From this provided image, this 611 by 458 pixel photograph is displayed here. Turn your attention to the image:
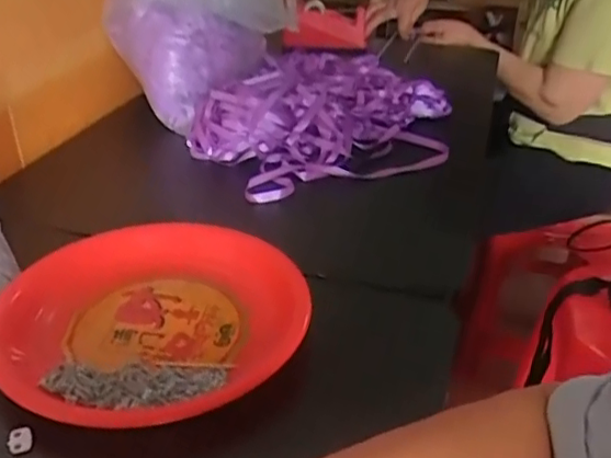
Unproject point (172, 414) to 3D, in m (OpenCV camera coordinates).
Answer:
(-0.081, 0.114, 0.402)

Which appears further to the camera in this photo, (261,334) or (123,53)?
(123,53)

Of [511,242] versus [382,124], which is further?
[511,242]

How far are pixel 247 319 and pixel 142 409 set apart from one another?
0.415 feet

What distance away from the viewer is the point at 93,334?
485 millimetres

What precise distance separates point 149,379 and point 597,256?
0.94 metres

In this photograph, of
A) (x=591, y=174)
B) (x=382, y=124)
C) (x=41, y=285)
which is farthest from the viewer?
(x=591, y=174)

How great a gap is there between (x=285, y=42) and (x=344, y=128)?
332mm

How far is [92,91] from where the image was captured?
842 mm

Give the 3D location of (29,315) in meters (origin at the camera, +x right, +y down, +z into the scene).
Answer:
(-0.190, 0.059, 0.453)

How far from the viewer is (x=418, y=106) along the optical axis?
2.810ft

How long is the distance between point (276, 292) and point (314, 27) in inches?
29.23

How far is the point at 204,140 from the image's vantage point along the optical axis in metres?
0.75

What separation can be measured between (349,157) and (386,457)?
463 millimetres

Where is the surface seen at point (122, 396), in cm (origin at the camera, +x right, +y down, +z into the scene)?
(-12.1, 11.0, 43.3)

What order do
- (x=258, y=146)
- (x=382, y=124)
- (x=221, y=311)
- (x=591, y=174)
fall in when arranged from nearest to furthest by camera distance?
(x=221, y=311)
(x=258, y=146)
(x=382, y=124)
(x=591, y=174)

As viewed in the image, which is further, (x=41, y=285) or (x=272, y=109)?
(x=272, y=109)

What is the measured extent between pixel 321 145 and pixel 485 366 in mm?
678

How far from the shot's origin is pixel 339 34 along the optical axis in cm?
111.8

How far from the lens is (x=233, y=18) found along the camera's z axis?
793 mm

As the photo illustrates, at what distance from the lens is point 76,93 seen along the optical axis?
32.97 inches

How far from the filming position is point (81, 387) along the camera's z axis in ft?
1.42

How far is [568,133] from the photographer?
3.801 ft
